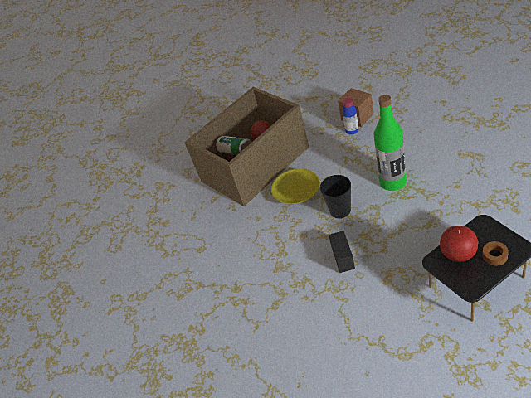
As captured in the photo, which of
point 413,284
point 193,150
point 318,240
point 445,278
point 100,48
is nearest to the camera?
point 445,278

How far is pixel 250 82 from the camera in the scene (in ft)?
7.20

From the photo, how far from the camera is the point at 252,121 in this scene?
1922 mm

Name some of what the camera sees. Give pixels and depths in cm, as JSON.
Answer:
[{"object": "plate", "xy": [295, 186], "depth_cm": 176.5}]

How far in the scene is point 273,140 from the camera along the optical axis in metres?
1.74

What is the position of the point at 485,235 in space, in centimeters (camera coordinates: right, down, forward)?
(51.1, 8.6, 136.9)

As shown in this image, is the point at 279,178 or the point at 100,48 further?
the point at 100,48

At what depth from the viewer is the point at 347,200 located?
1.59 metres

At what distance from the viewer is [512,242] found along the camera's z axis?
1341mm

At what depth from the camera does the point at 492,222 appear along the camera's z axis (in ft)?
4.56

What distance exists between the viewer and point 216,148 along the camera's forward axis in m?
1.85

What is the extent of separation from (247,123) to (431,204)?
64.8cm

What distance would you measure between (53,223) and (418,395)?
4.083 ft

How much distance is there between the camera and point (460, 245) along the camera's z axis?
4.220 feet

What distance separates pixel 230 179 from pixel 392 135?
1.555ft

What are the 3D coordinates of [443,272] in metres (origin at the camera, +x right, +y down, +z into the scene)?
(0.401, 0.165, 1.327)

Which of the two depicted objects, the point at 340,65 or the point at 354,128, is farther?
the point at 340,65

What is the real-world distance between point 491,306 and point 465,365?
0.538 feet
